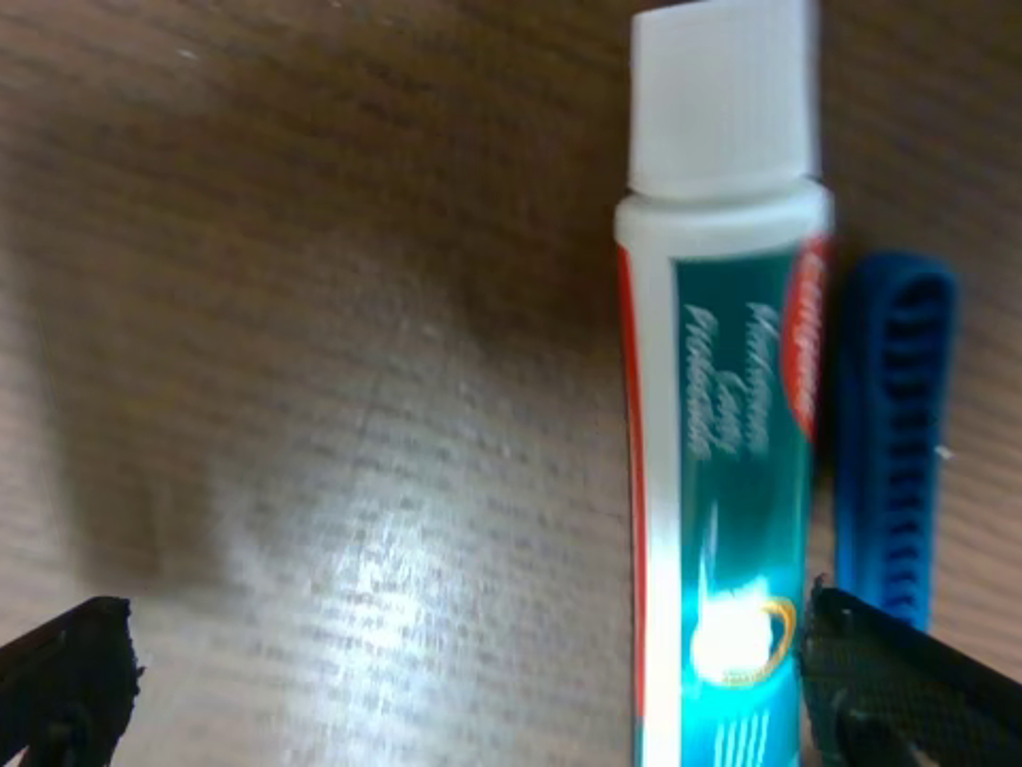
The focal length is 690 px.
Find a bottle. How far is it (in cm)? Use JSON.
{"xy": [724, 214], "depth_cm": 6.8}
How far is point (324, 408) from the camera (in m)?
0.095
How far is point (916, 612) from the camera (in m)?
0.102
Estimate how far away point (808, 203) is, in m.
0.068
